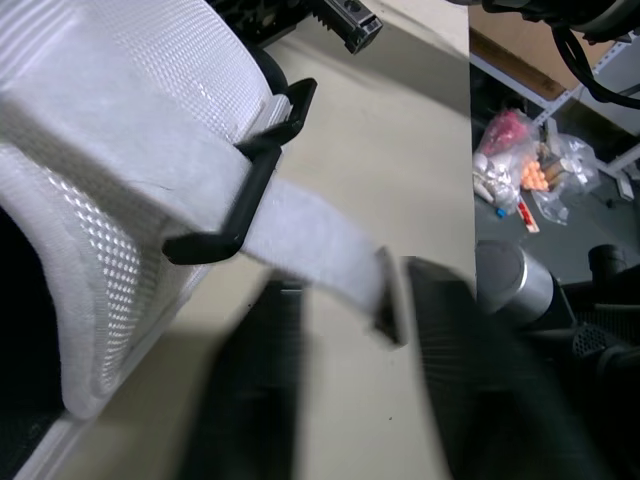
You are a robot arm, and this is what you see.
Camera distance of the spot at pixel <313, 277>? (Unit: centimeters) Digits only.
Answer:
8.1
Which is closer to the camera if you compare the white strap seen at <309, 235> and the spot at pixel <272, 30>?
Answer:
white strap seen at <309, 235>
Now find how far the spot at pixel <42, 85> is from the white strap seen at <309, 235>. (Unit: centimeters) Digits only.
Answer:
5.0
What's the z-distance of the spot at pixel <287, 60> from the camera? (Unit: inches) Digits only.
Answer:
8.2
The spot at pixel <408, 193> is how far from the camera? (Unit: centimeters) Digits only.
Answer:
19.8
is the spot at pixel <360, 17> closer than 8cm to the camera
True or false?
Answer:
False
